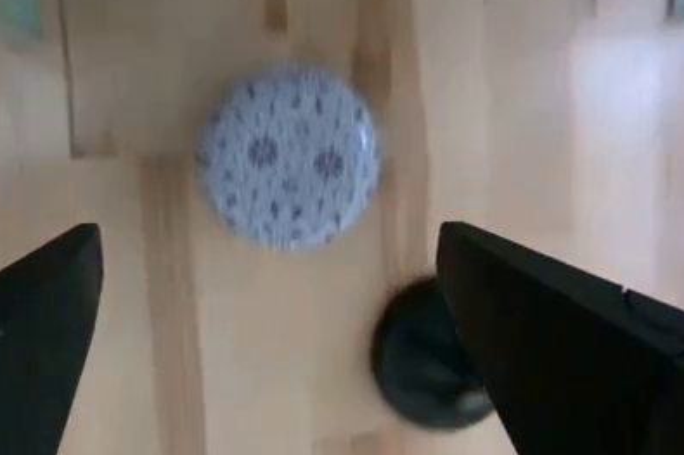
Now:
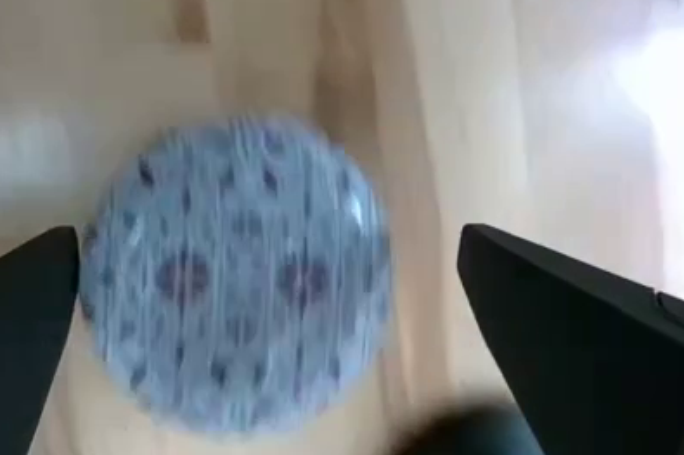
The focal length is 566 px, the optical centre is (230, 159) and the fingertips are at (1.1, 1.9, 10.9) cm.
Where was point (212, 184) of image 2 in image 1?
[286, 103]
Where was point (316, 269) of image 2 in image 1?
[336, 158]
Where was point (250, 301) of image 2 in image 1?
[297, 171]
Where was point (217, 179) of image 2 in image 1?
[290, 101]
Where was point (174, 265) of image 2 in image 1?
[259, 144]
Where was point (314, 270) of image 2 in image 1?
[335, 159]
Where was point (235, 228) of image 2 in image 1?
[295, 129]
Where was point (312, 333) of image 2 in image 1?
[329, 194]
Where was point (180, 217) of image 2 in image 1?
[267, 118]
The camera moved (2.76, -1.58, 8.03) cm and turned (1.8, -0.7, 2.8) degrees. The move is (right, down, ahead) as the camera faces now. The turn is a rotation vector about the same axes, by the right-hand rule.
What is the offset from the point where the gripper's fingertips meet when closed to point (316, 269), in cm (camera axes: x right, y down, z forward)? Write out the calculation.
In image 1: (336, 158)
Lens distortion: small
Without the rotation = (336, 158) rotated by (-1.8, 0.7, -2.8) degrees = (343, 170)
Parallax in y = 170 - 269 = -99 px
Pixels from centre = 170 - 159 = 11 px
Depth = (focal length * move down - pixels from centre * move ahead) / parallax = (566 * (-1.58) - 11 * 8.03) / (-99) = (-894.28 - 88.33) / (-99) = -982.61 / (-99) = 9.9 cm
Right of the camera = (x - centre x) * depth / focal length = (316 - 230) * 9.9 / 566 = 1.5 cm
Down from the camera = (y - centre y) * depth / focal length = (269 - 159) * 9.9 / 566 = 1.9 cm
From the fingertips = (right, down, depth) - fingertips = (1.5, 1.9, 9.9) - (1.1, 1.9, 10.9) = (0.4, 0.0, -1.0) cm
Between the fingers? yes
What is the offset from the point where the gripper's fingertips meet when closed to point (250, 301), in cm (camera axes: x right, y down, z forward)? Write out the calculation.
In image 1: (297, 171)
Lens distortion: small
Without the rotation = (297, 171) rotated by (-1.8, 0.7, -2.8) degrees = (305, 185)
Parallax in y = 185 - 301 = -116 px
Pixels from centre = 185 - 159 = 26 px
Depth = (focal length * move down - pixels from centre * move ahead) / parallax = (566 * (-1.58) - 26 * 8.03) / (-116) = (-894.28 - 208.78) / (-116) = -1103.06 / (-116) = 9.5 cm
Right of the camera = (x - centre x) * depth / focal length = (250 - 230) * 9.5 / 566 = 0.3 cm
Down from the camera = (y - centre y) * depth / focal length = (301 - 159) * 9.5 / 566 = 2.4 cm
From the fingertips = (right, down, depth) - fingertips = (0.3, 2.4, 9.5) - (1.1, 1.9, 10.9) = (-0.8, 0.5, -1.4) cm
Between the fingers? yes
